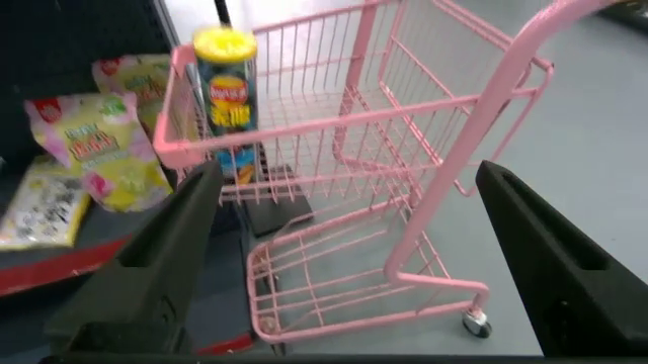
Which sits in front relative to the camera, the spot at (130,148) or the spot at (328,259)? The spot at (130,148)
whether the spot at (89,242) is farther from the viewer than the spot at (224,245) No
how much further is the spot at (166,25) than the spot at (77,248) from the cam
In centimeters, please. Approx. 8.5 centimetres
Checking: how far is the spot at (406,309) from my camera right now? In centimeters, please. Approx. 97.1 centimetres
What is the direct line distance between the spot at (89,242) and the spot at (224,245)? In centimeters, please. Approx. 45.9 centimetres
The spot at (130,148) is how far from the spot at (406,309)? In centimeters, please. Approx. 82.7 centimetres
